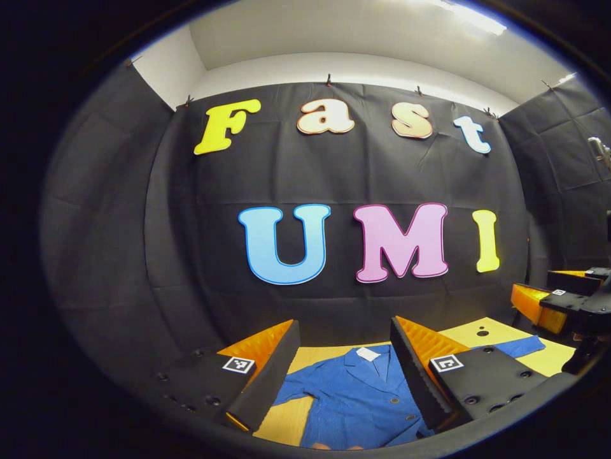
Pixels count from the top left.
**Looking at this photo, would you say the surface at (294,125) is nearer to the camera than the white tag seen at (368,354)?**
No.

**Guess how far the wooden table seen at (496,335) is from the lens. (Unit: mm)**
It's roughly 435 millimetres from the lens.

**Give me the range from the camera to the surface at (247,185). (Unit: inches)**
Somewhere near 30.1 inches.

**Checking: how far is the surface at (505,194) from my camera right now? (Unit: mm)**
Estimated at 627 millimetres.

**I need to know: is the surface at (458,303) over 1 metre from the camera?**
No.

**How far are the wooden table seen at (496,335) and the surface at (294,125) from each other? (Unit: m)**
I get 1.336 metres.

